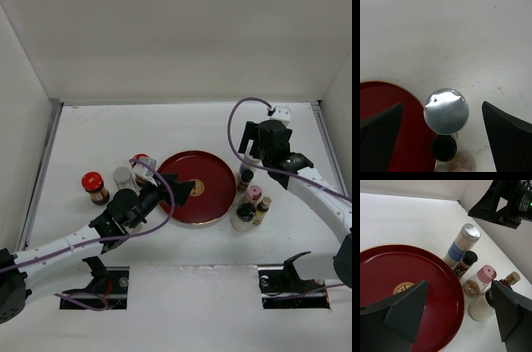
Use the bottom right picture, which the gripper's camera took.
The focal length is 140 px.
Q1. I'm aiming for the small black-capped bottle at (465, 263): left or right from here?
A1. Right for the small black-capped bottle at (465, 263).

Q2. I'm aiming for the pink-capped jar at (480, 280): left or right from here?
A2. Right for the pink-capped jar at (480, 280).

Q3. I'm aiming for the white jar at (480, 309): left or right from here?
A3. Right for the white jar at (480, 309).

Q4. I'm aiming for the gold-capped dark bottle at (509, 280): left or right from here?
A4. Right for the gold-capped dark bottle at (509, 280).

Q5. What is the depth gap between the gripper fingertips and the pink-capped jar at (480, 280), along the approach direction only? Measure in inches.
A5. 5.8 in forward.

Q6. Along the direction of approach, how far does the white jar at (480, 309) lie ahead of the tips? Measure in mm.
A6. 70 mm ahead.

